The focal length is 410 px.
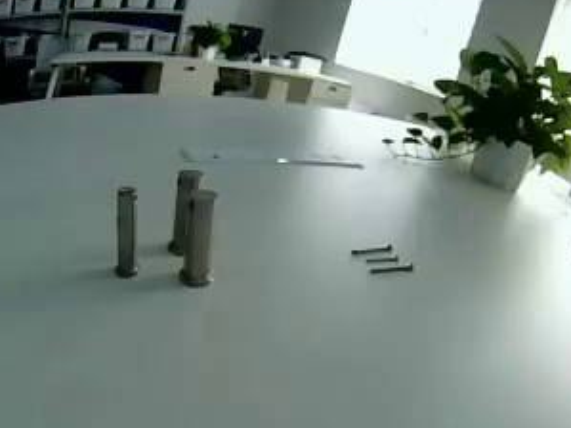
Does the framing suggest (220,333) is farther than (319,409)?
Yes

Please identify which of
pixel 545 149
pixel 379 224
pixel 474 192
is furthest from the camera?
pixel 474 192

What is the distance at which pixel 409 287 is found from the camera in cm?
41.3

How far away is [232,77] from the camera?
12.060 feet

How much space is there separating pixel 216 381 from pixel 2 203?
0.373m

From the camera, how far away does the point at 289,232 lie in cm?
48.0

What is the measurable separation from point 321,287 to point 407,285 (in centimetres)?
11.1

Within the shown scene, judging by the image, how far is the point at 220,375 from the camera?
0.233m

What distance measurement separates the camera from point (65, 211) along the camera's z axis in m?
0.414

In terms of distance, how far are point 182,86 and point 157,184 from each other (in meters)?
2.678

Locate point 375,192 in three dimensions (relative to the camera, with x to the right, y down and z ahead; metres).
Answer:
(0.172, -0.046, 0.773)

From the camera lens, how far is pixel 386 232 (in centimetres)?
57.0

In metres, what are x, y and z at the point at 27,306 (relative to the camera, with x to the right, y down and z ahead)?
(-0.193, 0.055, 0.251)

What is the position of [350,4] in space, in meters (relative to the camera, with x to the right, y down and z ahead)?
(0.626, -2.311, 3.937)

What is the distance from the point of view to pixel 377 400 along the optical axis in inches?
9.45

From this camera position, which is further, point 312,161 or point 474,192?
point 474,192

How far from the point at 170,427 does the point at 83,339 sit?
0.094 m

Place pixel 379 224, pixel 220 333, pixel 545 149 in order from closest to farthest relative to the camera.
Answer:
pixel 220 333 < pixel 379 224 < pixel 545 149

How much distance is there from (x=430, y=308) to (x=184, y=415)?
275 millimetres

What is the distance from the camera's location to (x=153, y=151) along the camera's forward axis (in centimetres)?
72.1

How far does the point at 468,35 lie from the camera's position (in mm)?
2708

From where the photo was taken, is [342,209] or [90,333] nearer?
[90,333]

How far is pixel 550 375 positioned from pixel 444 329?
124mm
